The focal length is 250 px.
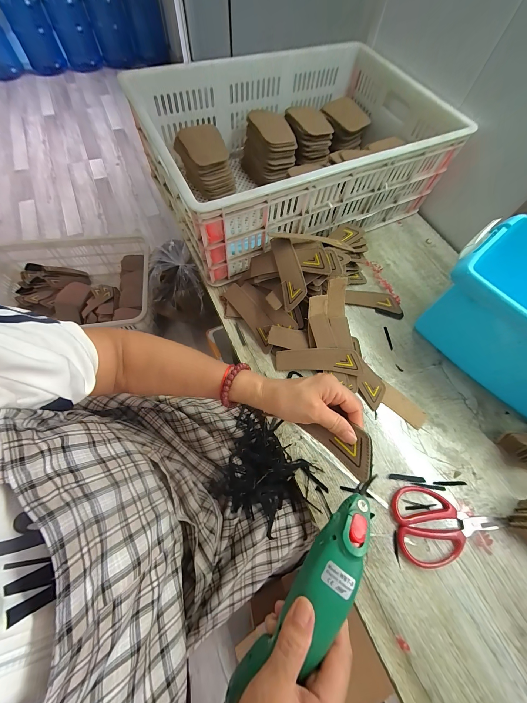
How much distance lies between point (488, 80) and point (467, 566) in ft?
2.891

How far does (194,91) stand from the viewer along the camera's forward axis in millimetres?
597

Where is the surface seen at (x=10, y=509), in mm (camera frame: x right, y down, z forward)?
(-149, 93, 147)

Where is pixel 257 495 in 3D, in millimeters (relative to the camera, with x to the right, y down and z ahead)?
(-11, 239, 411)

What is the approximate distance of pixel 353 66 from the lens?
68.4 centimetres

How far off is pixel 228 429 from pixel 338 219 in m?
0.491

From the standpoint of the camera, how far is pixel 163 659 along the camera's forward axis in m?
0.196

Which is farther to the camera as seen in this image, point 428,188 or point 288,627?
point 428,188

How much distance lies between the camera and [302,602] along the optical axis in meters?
0.194

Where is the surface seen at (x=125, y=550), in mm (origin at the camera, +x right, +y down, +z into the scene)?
(-102, 146, 183)

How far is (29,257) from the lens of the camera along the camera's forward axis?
1.107m

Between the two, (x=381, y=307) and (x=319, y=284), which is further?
(x=381, y=307)

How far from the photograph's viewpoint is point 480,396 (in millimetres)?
469

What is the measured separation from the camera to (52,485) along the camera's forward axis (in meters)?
0.159

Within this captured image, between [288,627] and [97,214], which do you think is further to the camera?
[97,214]

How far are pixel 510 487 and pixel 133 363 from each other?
1.998ft

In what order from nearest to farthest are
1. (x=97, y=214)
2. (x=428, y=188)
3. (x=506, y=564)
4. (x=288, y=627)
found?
1. (x=288, y=627)
2. (x=506, y=564)
3. (x=428, y=188)
4. (x=97, y=214)

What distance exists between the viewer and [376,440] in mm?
423

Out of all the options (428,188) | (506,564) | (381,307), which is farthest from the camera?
(428,188)

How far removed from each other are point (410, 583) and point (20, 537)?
45.4 cm

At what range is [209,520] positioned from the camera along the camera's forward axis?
323 mm

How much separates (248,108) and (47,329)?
790mm

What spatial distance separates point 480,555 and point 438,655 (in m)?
0.139
